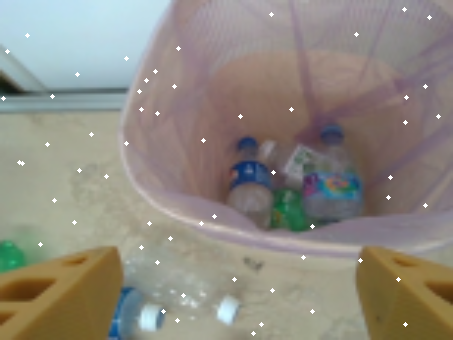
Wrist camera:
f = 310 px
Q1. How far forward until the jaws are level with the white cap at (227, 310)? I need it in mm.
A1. Approx. 183 mm.

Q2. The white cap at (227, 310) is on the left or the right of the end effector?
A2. Left, judging by the image.

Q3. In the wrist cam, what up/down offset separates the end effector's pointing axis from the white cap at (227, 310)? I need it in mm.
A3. I'd say 279 mm down.

